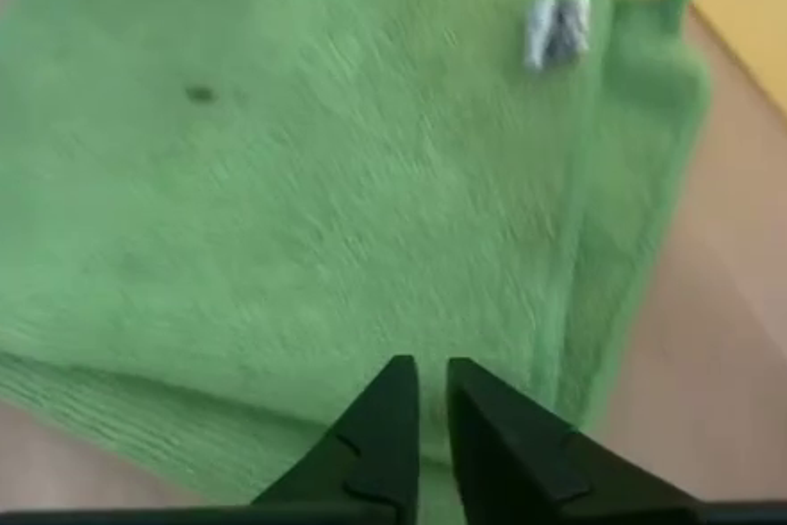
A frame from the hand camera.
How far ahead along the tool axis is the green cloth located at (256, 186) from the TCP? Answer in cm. 5
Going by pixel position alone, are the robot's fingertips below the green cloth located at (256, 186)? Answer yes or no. Yes
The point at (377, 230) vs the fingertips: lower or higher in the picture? Higher
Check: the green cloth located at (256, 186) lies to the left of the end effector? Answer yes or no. Yes
